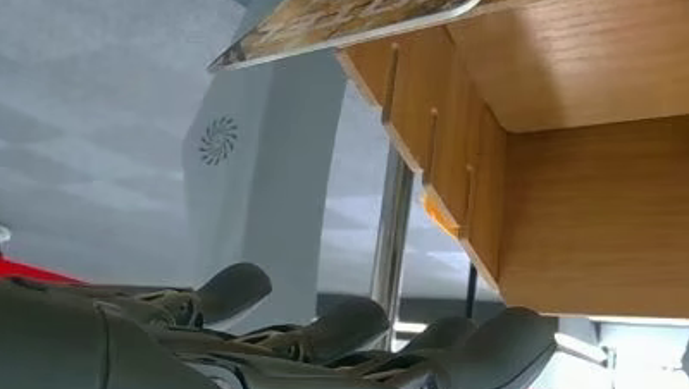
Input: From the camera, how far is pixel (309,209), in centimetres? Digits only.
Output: 136.0
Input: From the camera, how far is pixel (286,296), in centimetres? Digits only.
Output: 130.2
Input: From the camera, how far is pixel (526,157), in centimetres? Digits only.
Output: 26.1
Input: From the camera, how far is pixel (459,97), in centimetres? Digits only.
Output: 24.1
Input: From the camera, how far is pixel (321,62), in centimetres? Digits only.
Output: 140.6
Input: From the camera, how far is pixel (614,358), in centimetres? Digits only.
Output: 586.2
